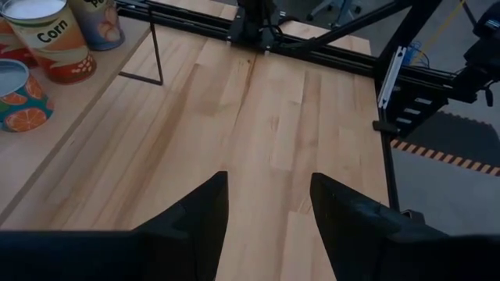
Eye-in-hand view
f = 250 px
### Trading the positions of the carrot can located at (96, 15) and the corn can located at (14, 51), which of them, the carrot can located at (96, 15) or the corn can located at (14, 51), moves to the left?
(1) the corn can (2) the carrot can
(2) the carrot can

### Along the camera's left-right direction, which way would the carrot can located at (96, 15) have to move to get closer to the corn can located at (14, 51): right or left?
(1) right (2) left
(2) left

